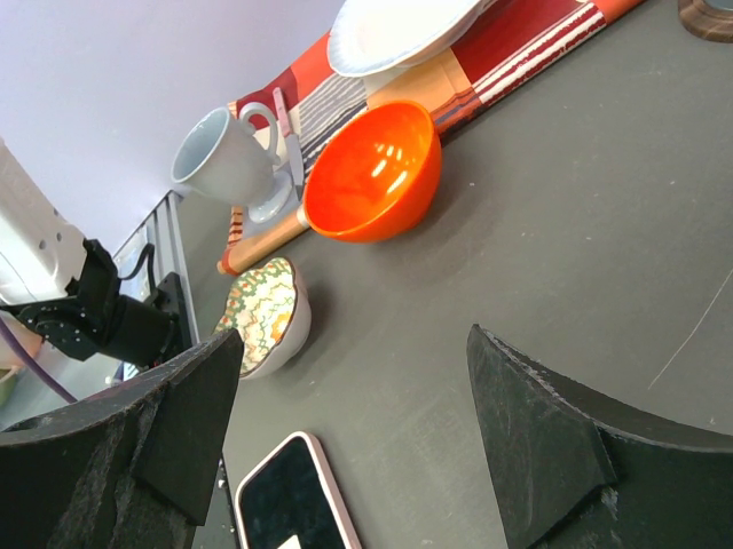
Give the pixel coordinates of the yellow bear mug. No yellow bear mug visible.
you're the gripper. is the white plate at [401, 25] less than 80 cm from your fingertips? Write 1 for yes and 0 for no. 1
